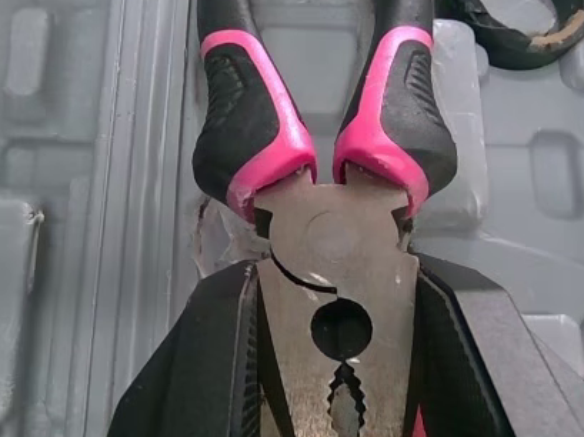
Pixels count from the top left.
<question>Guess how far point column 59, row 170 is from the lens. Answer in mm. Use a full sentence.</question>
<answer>Looking through the camera, point column 59, row 170 is about 134 millimeters away.</answer>
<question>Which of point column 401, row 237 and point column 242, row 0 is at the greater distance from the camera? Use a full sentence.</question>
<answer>Of point column 401, row 237 and point column 242, row 0, the one with the larger depth is point column 242, row 0.</answer>
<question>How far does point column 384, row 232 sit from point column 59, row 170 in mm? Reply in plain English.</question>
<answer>Straight-line distance, point column 59, row 170 to point column 384, row 232: 85 millimeters.</answer>
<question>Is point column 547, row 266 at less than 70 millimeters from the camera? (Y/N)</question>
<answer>N</answer>
